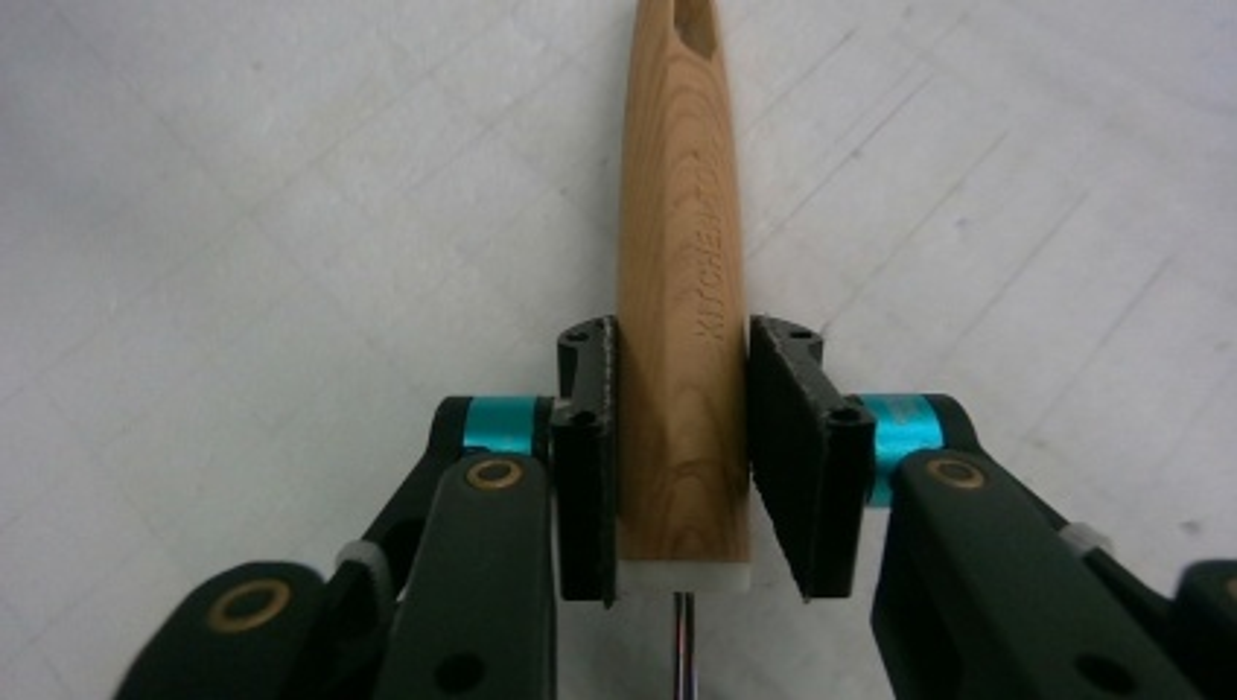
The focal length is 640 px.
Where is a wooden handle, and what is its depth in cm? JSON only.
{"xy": [681, 252], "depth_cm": 9.3}
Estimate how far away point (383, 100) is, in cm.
13.6
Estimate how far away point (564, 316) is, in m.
0.121
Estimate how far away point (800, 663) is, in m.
0.103
